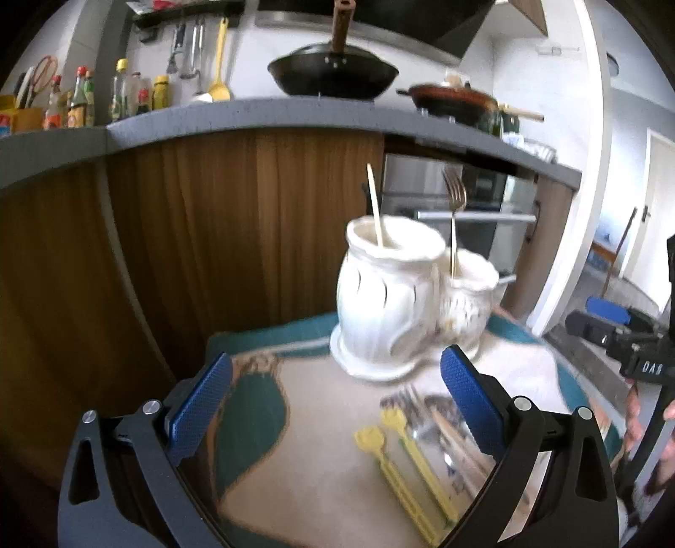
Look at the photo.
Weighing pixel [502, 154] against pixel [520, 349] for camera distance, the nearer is pixel [520, 349].
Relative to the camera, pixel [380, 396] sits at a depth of 24 cm.
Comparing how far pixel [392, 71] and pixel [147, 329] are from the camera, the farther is pixel [392, 71].
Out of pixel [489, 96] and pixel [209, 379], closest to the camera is pixel [209, 379].
